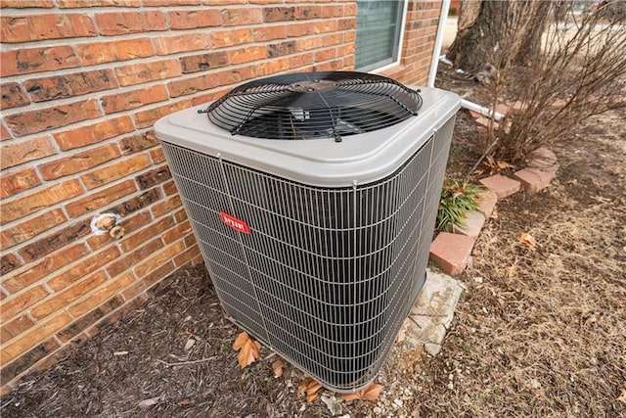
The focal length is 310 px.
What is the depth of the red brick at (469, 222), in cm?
204.3
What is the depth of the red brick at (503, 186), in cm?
246.1
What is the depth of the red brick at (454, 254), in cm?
186.2
